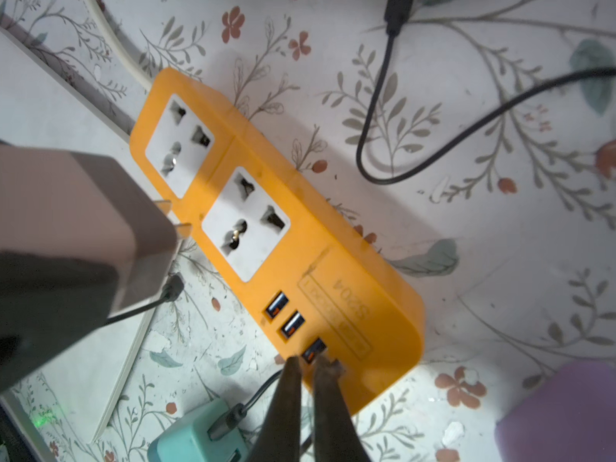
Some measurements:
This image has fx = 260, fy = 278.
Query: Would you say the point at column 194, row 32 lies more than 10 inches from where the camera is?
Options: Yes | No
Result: No
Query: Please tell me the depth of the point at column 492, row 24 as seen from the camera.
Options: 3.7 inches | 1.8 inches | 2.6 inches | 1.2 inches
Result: 3.7 inches
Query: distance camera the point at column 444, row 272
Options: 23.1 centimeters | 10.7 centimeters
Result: 10.7 centimeters
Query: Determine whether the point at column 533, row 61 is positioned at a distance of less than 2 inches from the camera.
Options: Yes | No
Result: No
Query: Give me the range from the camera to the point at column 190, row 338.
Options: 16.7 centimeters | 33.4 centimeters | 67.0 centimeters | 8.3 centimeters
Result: 16.7 centimeters
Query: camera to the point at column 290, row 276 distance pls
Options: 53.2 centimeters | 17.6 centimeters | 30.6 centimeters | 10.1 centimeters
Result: 10.1 centimeters
